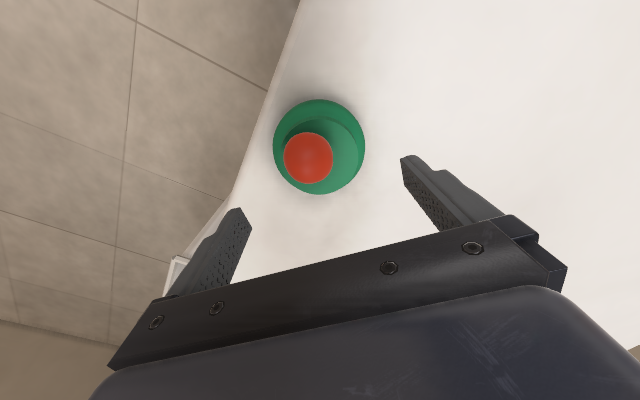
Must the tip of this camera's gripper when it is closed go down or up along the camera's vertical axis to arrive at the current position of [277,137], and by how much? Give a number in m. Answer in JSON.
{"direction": "up", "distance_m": 0.060}

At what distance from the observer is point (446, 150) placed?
10.24 inches

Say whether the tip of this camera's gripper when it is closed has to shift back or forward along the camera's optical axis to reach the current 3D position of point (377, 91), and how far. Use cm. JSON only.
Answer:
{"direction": "forward", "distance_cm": 7.3}

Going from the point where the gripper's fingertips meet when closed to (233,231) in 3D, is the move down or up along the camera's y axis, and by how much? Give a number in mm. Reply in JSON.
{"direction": "down", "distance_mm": 22}

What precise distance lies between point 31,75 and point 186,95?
0.60 metres

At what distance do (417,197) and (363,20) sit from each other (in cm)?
17.4

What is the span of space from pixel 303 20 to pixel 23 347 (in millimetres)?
2841

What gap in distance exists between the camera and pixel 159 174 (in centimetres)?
113.3

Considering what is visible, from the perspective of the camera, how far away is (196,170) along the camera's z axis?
3.688 feet

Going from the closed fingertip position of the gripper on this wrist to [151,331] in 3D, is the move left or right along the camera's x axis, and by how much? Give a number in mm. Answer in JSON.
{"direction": "left", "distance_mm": 50}

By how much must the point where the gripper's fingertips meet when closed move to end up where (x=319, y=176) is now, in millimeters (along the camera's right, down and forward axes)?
(-1, -17, 35)

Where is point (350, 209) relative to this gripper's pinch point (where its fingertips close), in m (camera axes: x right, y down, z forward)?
(0.040, 0.015, 0.142)

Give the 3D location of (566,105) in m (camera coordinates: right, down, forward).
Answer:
(0.256, -0.098, 0.237)

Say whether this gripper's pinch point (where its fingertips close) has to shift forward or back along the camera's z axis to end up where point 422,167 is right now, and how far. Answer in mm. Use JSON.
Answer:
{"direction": "back", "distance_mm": 33}

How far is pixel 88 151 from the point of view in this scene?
3.521ft

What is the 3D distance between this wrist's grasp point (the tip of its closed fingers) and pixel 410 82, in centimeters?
16.0

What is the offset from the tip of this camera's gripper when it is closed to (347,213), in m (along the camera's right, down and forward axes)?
(0.036, 0.021, 0.145)

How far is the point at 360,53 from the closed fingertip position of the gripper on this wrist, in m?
0.15

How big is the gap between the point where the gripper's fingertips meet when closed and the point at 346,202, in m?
0.14

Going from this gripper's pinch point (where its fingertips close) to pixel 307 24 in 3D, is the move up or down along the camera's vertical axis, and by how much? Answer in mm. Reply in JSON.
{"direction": "up", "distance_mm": 153}
